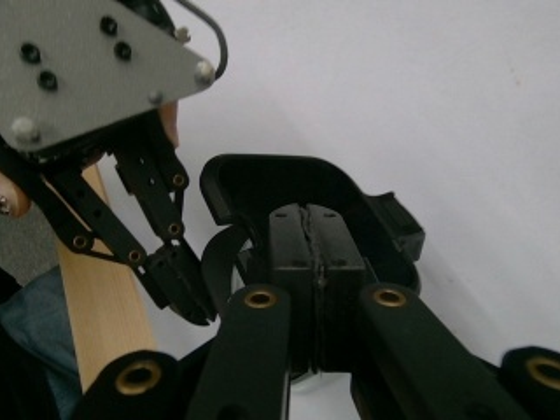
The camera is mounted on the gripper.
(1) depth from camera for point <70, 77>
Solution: Around 104 mm.
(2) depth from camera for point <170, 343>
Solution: Around 240 mm.
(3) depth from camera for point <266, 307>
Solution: Around 69 mm.
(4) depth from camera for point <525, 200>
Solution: Around 246 mm.
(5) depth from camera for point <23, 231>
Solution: Around 1392 mm.
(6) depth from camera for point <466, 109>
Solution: Around 285 mm.
